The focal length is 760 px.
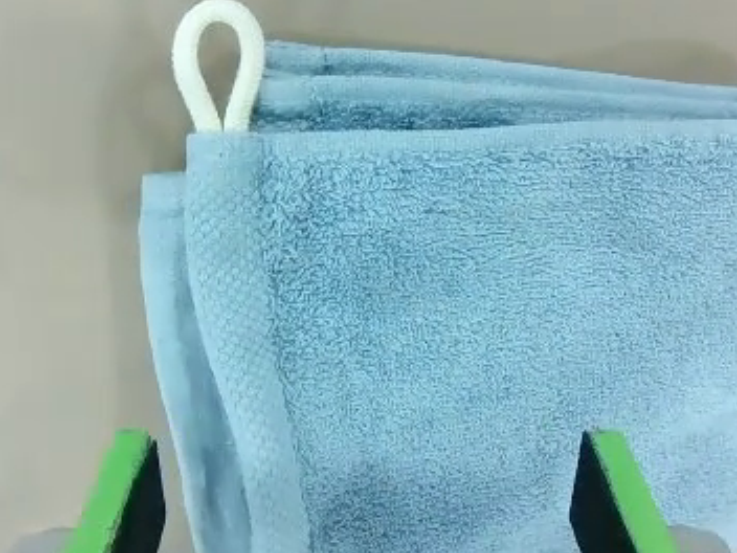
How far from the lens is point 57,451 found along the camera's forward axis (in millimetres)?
216

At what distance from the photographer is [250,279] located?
0.173 metres

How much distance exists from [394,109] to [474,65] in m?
0.024

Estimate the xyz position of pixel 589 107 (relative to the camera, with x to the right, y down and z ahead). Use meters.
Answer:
(0.056, -0.042, 0.185)

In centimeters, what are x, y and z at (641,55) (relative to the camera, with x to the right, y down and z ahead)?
(7.6, -6.0, 19.5)

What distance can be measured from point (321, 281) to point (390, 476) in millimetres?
52

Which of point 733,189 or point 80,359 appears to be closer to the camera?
point 733,189

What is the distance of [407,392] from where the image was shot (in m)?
0.181

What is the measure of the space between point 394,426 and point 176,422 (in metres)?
0.059

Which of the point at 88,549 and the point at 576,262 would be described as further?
the point at 576,262

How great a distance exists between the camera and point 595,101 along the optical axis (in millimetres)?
184

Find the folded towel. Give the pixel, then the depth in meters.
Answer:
(497, 346), 0.182 meters

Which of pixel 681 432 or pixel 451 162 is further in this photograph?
pixel 681 432

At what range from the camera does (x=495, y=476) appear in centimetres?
18.9

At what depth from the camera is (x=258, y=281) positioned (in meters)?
0.173

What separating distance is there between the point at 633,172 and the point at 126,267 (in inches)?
5.26

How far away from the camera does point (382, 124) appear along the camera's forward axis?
184 millimetres

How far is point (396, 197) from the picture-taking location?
6.61 inches
